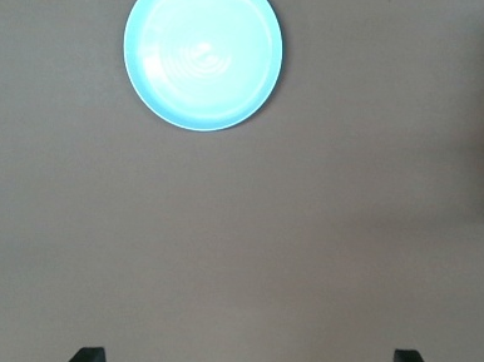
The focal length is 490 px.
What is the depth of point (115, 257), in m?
0.636
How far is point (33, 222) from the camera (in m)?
0.631
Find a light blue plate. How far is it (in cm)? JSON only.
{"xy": [202, 28], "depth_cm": 57.0}
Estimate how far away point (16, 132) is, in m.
0.608
